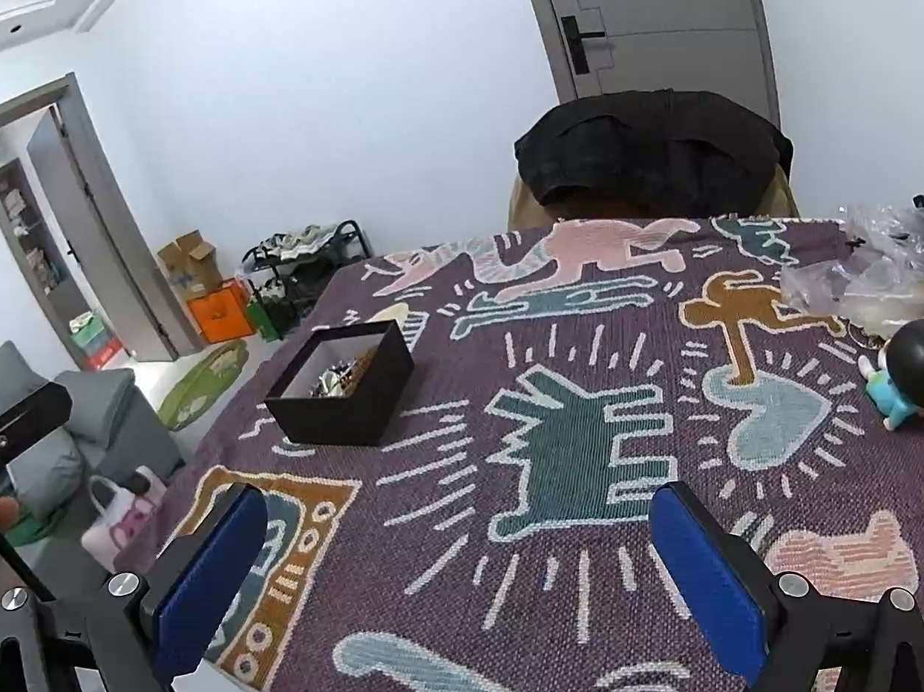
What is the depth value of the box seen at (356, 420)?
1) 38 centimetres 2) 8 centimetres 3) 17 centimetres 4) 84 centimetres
1
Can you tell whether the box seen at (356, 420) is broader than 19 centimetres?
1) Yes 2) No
2
